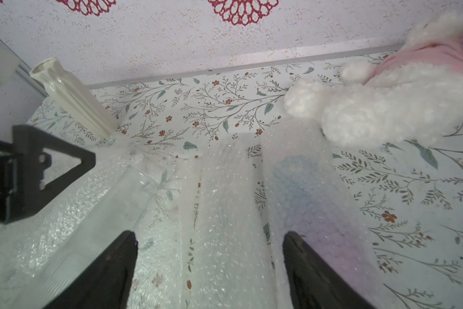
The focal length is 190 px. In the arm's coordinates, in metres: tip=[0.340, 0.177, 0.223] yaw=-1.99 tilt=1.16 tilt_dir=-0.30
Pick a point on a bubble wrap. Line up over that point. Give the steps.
Bubble wrap: at (311, 208)
Spot straight below the gripper: (245, 274)
Error right in the picture ≈ 0.077 m
Error up in the picture ≈ 0.052 m
Picture right, in the arm's axes = (cos(yaw), sin(yaw)) = (cos(-1.99), sin(-1.99)) = (-0.407, -0.913)
Picture up, in the arm's axes = (-sin(yaw), cos(yaw)) = (0.913, -0.407)
Move = error right × picture right + error up × picture up = 0.077 × (-0.407, -0.913) + 0.052 × (0.913, -0.407) = (0.016, -0.091) m
Target = tip + move = (0.340, 0.177) + (0.016, -0.091) = (0.356, 0.086) m
Distance to move = √(0.016² + (-0.091)²) = 0.092 m
Lined up before moving (within 0.02 m)? 0.092 ≥ 0.02, so no
